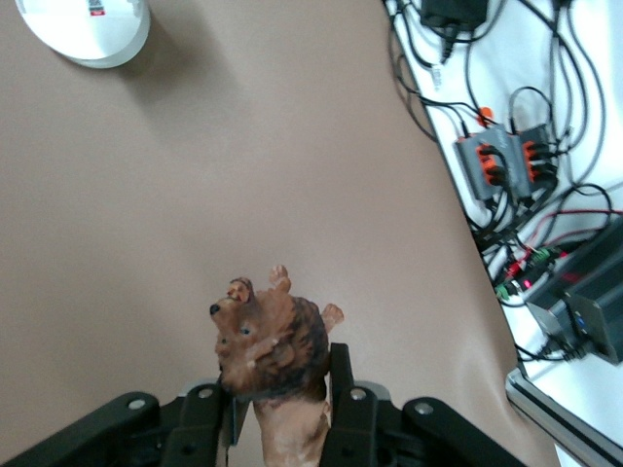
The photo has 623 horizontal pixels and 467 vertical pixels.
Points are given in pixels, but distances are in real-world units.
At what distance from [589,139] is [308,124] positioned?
1.485ft

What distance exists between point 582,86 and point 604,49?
0.202 ft

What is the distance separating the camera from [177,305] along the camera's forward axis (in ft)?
1.62

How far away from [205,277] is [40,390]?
25.0 centimetres

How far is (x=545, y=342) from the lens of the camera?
0.64 meters

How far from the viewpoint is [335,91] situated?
1.606 ft

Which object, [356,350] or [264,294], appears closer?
[264,294]

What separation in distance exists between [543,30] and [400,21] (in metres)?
0.22

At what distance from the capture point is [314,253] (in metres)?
0.52

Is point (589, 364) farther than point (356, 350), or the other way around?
point (589, 364)

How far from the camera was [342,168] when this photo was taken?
20.10 inches

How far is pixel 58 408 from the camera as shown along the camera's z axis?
48.3cm

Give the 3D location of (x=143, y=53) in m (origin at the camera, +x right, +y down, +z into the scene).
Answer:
(-0.197, -0.212, 0.431)

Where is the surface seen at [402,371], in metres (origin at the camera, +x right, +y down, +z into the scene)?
(0.138, 0.210, 0.592)

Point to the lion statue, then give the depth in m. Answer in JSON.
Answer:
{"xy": [274, 352], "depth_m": 0.110}

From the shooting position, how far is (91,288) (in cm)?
46.5

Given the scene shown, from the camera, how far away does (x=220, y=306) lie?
11.4 cm

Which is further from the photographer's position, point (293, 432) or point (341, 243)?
point (341, 243)
